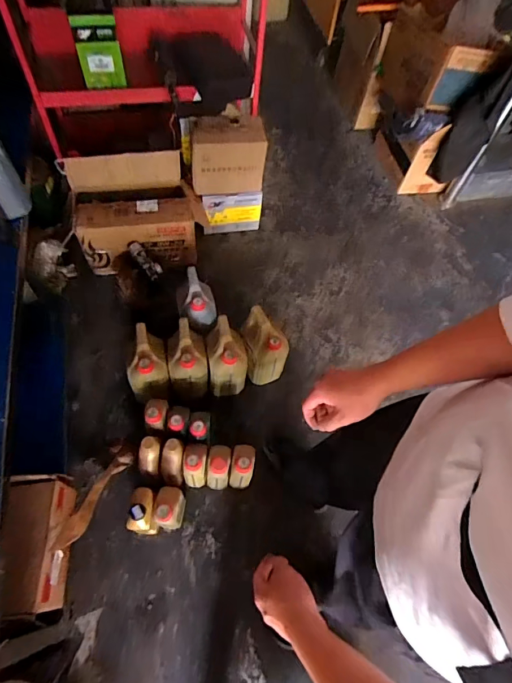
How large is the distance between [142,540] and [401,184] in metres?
1.933

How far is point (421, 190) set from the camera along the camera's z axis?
2.098 metres

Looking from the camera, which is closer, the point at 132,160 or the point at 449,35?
the point at 132,160

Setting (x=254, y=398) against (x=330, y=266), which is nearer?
(x=254, y=398)

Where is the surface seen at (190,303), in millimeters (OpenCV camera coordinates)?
(-216, -126, 1363)

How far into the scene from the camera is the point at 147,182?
164.5 cm

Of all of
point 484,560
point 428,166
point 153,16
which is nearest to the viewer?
point 484,560

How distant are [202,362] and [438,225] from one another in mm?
1441

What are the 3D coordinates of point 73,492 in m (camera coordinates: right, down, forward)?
(-0.502, 0.413, 1.130)

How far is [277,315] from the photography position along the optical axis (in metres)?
1.674

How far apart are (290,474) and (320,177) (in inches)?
60.00

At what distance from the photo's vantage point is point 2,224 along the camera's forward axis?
1.125 metres

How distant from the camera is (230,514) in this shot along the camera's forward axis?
130.8 centimetres

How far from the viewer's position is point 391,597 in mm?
497

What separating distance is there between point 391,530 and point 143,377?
3.085 ft

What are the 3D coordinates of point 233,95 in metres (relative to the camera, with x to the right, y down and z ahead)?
(-0.086, -0.923, 1.547)

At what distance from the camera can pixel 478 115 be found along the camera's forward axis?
1730 millimetres

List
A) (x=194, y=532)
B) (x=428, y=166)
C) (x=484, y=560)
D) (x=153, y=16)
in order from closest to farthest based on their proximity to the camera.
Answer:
(x=484, y=560) → (x=194, y=532) → (x=153, y=16) → (x=428, y=166)

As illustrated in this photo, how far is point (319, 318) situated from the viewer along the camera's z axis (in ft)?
5.554

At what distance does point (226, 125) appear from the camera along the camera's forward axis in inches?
63.09

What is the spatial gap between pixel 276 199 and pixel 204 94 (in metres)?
0.623

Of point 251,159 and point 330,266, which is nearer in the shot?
point 251,159

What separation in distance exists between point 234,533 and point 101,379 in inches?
27.93
